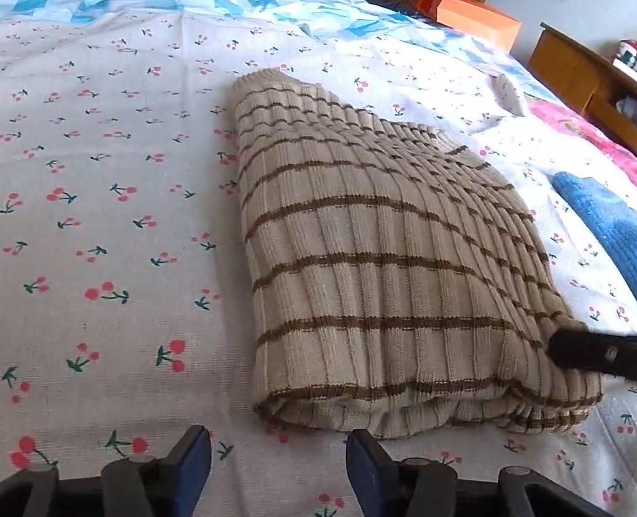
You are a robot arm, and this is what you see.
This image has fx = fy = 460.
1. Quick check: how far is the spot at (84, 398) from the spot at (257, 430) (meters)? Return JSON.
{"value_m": 0.067}
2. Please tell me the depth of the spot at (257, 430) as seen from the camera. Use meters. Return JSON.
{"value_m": 0.165}
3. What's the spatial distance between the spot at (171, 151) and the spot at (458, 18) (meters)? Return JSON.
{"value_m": 1.132}
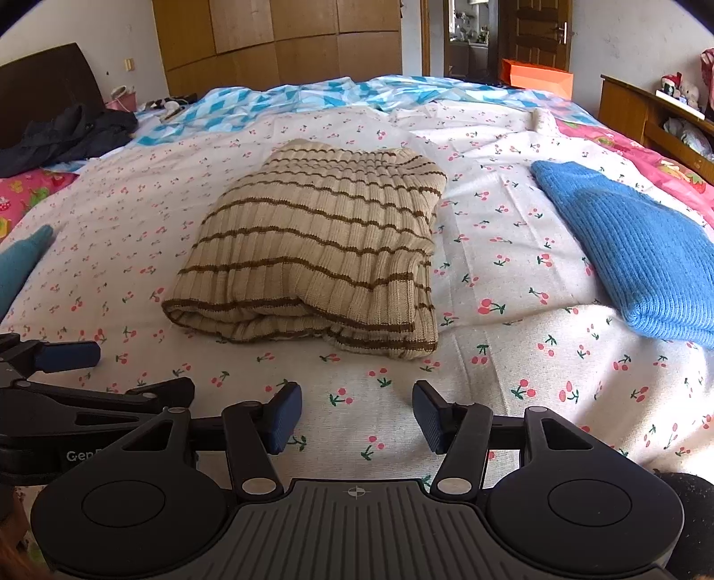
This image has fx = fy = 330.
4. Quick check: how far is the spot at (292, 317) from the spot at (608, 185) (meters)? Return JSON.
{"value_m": 0.362}
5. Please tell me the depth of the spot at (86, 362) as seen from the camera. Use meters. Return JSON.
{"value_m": 0.171}
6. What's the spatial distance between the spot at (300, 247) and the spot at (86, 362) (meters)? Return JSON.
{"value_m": 0.172}
